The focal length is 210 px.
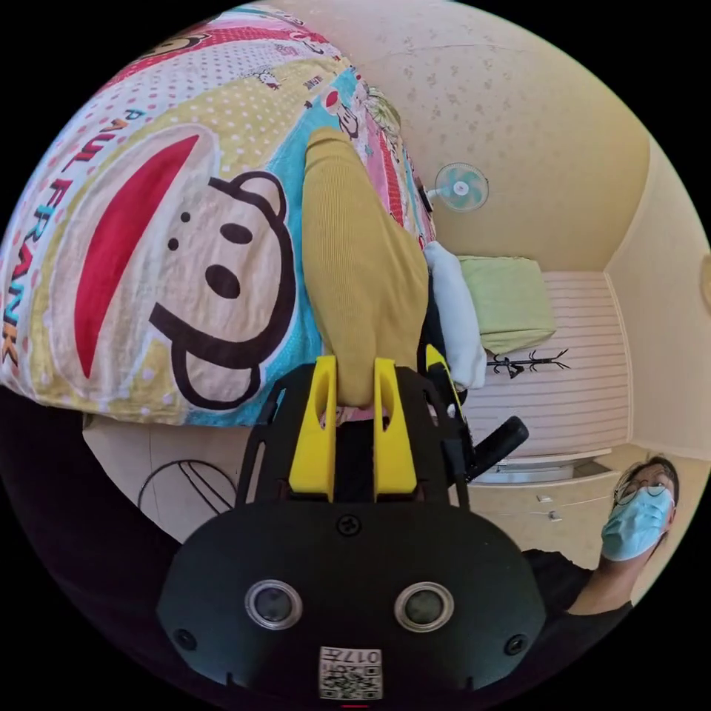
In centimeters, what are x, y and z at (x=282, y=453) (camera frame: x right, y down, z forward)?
(-2.8, 3.3, 7.0)

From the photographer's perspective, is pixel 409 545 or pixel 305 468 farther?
pixel 305 468

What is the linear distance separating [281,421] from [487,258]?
9.323 feet

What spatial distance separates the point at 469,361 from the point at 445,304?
0.503ft

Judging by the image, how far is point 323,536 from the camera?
0.04m

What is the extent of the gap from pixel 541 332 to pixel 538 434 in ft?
3.72

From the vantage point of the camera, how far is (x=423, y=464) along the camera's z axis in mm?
68

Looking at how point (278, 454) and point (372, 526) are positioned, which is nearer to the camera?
point (372, 526)

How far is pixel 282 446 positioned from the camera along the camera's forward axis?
0.07 m

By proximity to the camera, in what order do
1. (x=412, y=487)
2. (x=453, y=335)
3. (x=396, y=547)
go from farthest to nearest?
(x=453, y=335), (x=412, y=487), (x=396, y=547)

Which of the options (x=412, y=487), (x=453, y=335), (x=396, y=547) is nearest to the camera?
(x=396, y=547)

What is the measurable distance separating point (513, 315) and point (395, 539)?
2.57 m

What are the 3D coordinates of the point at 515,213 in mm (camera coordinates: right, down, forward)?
(1569, -1483, 1378)

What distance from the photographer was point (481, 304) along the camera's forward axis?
2.03 meters

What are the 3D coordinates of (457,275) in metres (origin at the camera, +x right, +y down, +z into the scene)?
(0.273, -0.241, 0.504)

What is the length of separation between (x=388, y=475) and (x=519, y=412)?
8.763 feet

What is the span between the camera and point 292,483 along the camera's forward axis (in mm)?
61

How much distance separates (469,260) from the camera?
2.13 metres

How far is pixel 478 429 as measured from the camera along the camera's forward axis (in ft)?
7.33

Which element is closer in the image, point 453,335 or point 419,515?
point 419,515

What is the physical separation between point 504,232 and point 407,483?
267.7cm

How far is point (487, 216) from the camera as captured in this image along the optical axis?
5.043 ft

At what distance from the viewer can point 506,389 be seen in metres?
2.09
